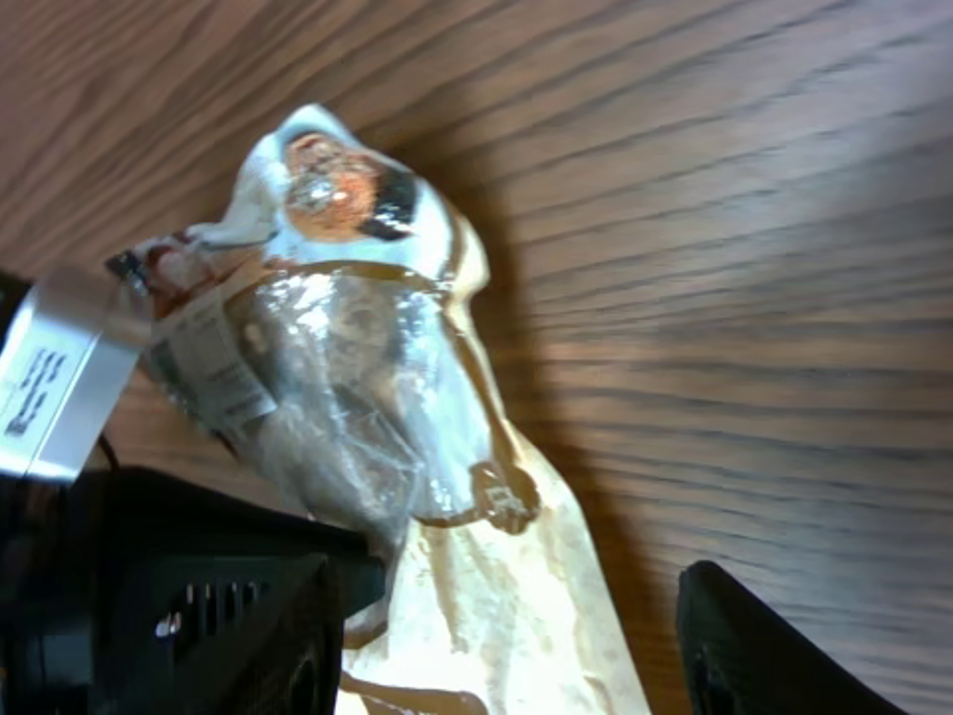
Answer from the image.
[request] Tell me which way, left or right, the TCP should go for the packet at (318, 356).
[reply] left
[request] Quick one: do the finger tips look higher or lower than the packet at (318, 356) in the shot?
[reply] lower
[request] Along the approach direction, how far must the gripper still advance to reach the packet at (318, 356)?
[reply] 3.4in
